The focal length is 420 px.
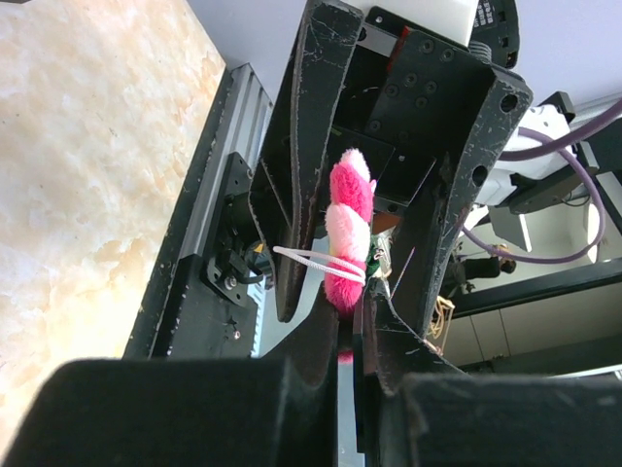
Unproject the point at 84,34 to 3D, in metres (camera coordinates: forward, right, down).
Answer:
(0.369, -0.188, -0.166)

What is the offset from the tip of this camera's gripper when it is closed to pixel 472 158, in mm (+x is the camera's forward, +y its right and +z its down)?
(30, 55, -52)

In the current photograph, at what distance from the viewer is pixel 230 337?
0.433 m

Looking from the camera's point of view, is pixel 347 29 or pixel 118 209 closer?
pixel 347 29

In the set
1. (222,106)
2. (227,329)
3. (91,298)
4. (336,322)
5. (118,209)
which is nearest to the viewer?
(336,322)

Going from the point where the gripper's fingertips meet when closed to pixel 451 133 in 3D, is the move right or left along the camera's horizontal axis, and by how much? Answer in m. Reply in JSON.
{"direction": "right", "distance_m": 0.050}

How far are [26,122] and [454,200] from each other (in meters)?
0.284

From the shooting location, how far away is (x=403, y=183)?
0.211 metres

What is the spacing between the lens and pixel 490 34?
0.230 m

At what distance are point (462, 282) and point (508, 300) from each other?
0.523m

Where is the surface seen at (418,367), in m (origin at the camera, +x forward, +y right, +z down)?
(0.078, 0.021, 0.025)

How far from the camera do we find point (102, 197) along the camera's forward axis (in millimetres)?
339

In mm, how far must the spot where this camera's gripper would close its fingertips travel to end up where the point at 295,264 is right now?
25

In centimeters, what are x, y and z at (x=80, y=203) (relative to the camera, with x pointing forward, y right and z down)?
(31.9, -16.5, -2.1)

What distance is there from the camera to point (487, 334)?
4051mm

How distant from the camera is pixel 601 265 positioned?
12.441ft

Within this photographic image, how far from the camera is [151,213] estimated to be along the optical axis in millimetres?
386

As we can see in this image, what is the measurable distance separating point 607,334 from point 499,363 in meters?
1.067

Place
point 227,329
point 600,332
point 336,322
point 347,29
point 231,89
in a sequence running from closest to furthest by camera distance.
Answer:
point 336,322, point 347,29, point 227,329, point 231,89, point 600,332

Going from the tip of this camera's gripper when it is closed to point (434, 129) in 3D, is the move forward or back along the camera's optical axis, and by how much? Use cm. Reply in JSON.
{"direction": "forward", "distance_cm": 4.6}

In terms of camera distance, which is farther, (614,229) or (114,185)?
(614,229)

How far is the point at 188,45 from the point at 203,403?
0.568 meters

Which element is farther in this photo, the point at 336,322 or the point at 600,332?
the point at 600,332

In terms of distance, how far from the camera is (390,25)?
17.5cm

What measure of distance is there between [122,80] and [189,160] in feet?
0.318

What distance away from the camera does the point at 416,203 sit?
20.0 centimetres

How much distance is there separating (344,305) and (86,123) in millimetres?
313
